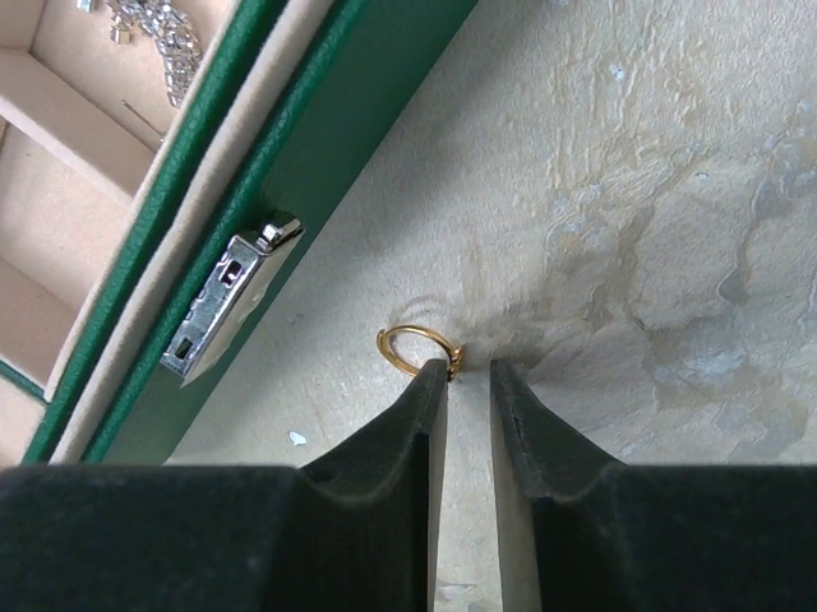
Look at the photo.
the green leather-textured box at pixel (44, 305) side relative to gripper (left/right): Left
